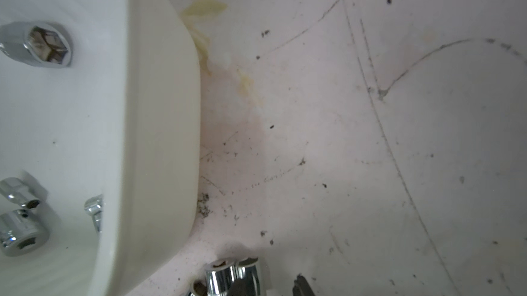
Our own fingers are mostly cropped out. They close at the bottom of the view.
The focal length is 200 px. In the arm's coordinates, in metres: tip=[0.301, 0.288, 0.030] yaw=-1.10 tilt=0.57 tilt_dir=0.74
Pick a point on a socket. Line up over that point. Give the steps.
Socket: pixel (251, 282)
Spot straight below the gripper: (273, 275)
Offset right in the image ≈ -0.010 m
Offset up in the image ≈ 0.000 m
Image right, in the arm's axes = (cos(yaw), sin(yaw)) = (cos(-1.10), sin(-1.10)) = (0.454, -0.891)
Image up, in the arm's axes = (-sin(yaw), cos(yaw)) = (0.891, 0.454)
Move = offset right · image right + offset up · image up = -0.010 · (0.454, -0.891) + 0.000 · (0.891, 0.454) = (-0.005, 0.009) m
New position = tip + move = (0.301, 0.288) + (-0.005, 0.009) = (0.296, 0.297) m
Length of the move = √((-0.005)² + 0.009²) = 0.010 m
Lined up before moving (within 0.02 m)? 0.010 < 0.02, so yes
